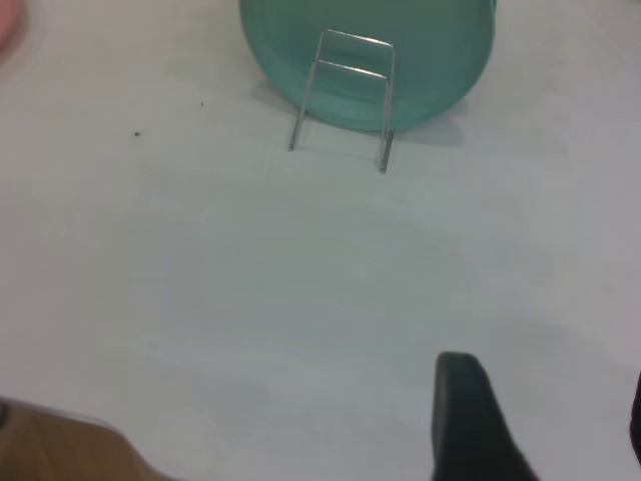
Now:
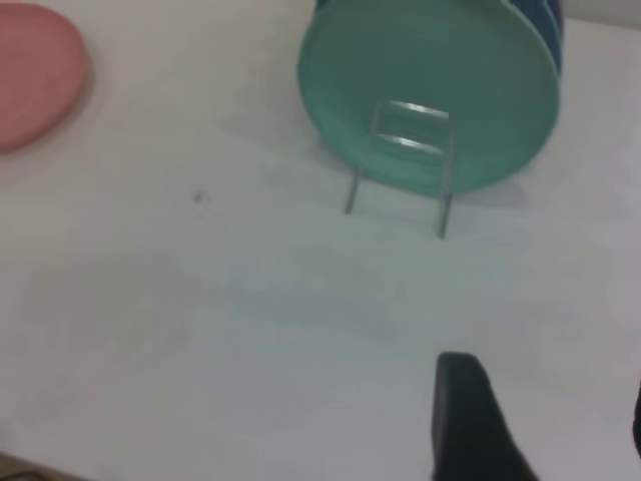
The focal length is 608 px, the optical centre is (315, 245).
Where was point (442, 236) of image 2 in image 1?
[383, 172]
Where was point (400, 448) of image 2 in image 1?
[345, 366]
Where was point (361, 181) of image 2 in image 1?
[303, 119]
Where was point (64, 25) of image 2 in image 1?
out of view
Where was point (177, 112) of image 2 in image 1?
[114, 52]
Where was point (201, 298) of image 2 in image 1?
[143, 230]
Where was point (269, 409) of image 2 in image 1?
[215, 334]
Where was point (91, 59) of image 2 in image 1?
[23, 0]
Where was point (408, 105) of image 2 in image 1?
[351, 35]
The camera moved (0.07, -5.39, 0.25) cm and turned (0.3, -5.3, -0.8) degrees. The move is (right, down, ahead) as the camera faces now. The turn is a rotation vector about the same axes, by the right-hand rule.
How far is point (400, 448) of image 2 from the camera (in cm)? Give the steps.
Same point in image 1: (345, 366)
Lens distortion: small
Corrected for the turn = (345, 366) rotated by (-0.3, 5.3, 0.8) degrees = (400, 371)
Disparity in y = 371 - 448 = -77 px
Pixels from centre = 371 - 245 = 126 px
Depth = (focal length * move down - pixels from centre * move ahead) / disparity = (608 * (-5.39) - 126 * 0.25) / (-77) = (-3277.12 - 31.5) / (-77) = -3308.62 / (-77) = 43.0 cm
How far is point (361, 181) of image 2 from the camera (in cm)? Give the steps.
Same point in image 1: (303, 119)
Lens distortion: small
Corrected for the turn = (303, 119) rotated by (-0.3, 5.3, 0.8) degrees = (361, 122)
Disparity in y = 122 - 181 = -59 px
Pixels from centre = 122 - 245 = -123 px
Depth = (focal length * move down - pixels from centre * move ahead) / disparity = (608 * (-5.39) - (-123) * 0.25) / (-59) = (-3277.12 - (-30.75)) / (-59) = -3246.37 / (-59) = 55.0 cm
